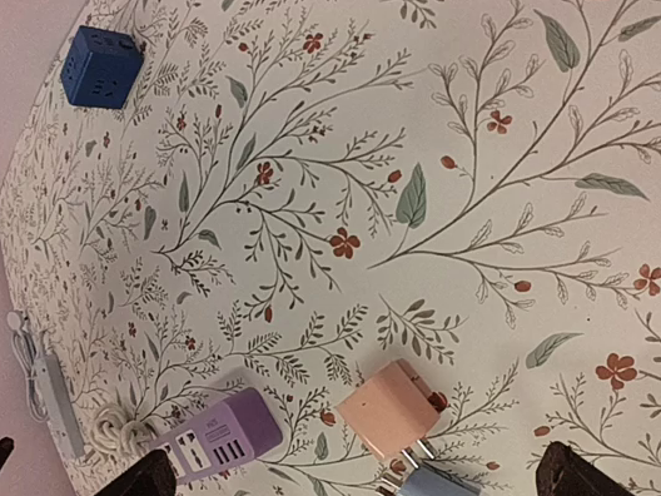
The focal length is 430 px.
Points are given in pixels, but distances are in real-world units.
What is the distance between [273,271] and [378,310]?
0.262 feet

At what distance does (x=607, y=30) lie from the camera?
0.151 meters

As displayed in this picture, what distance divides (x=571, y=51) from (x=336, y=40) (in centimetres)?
13.4

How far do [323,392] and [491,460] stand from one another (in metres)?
0.114

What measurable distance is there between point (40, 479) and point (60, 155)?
2.237 ft

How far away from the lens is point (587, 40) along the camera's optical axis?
0.158 m

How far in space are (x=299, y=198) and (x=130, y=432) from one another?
33.4cm

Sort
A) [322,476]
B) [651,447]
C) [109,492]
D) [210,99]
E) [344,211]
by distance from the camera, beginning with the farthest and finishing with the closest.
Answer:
[210,99] → [322,476] → [344,211] → [651,447] → [109,492]

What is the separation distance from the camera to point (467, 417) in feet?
0.693

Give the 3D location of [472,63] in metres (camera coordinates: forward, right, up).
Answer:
(0.192, 0.070, 0.093)

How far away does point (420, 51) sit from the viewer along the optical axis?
8.16 inches

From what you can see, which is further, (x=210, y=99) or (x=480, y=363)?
(x=210, y=99)

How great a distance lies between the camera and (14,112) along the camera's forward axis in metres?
0.563

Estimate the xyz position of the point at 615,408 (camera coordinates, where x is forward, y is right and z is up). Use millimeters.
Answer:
(165, 138, -78)

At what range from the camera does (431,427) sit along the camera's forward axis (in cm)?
20.5

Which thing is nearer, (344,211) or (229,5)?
(344,211)

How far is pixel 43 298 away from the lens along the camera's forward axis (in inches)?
23.12

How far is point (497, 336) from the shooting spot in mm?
199

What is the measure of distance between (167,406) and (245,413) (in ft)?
0.485

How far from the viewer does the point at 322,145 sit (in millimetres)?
248

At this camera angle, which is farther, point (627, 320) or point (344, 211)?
point (344, 211)

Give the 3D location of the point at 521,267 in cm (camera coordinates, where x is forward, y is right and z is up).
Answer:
(19.0, 9.1, -0.9)

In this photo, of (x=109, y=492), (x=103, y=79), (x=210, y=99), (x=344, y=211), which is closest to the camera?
(x=109, y=492)
